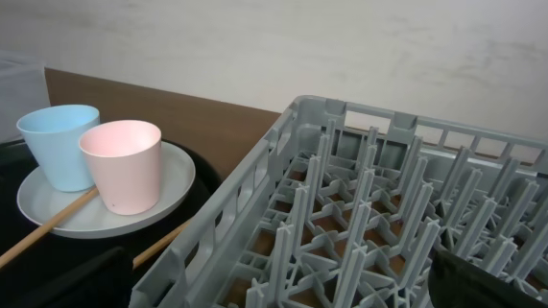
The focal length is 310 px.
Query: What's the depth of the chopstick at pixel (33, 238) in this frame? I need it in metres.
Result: It's roughly 0.282 metres from the lens.
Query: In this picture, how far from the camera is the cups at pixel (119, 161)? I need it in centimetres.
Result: The camera is 28.8 centimetres from the cups at pixel (119, 161).
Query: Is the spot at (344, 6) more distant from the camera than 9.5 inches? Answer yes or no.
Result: Yes.
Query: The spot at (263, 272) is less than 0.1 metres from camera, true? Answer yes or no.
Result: No.
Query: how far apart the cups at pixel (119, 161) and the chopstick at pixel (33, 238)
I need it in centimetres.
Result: Estimated: 10.2 centimetres.
